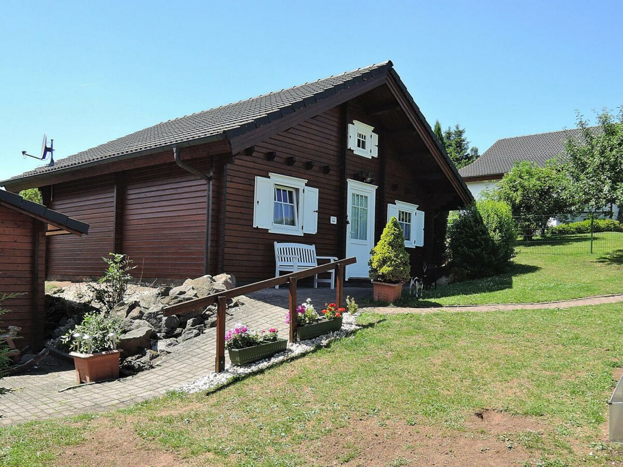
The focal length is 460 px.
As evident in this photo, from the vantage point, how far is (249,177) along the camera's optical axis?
377 inches

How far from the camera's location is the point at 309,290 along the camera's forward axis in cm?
995

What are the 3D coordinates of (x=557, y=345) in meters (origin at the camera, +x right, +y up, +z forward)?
(3.07, -1.40, 5.72)

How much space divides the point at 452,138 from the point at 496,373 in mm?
45115

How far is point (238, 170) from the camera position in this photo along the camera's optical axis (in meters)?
9.33

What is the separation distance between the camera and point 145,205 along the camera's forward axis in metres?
10.5

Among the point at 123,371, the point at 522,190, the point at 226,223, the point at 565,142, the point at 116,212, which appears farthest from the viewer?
the point at 522,190

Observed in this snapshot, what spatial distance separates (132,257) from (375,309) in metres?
5.93

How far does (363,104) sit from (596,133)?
35.4 feet

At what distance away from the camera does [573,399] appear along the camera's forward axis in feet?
13.4

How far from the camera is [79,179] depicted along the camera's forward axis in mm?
12297

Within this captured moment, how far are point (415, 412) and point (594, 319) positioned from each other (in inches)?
184

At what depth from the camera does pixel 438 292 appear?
1087cm

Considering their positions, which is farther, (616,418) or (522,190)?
(522,190)

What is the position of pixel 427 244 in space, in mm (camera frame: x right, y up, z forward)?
(3924, -379, 15602)

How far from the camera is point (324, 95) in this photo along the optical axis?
33.3 ft

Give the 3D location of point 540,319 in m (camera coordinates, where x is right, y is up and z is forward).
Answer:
(3.58, -1.34, 7.18)

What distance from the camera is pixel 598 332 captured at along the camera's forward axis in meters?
6.30

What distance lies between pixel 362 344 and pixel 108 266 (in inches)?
294

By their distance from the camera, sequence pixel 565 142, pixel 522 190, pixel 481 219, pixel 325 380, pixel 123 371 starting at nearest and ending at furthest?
pixel 325 380 < pixel 123 371 < pixel 481 219 < pixel 565 142 < pixel 522 190

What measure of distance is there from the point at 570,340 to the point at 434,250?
10660mm

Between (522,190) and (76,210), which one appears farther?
(522,190)
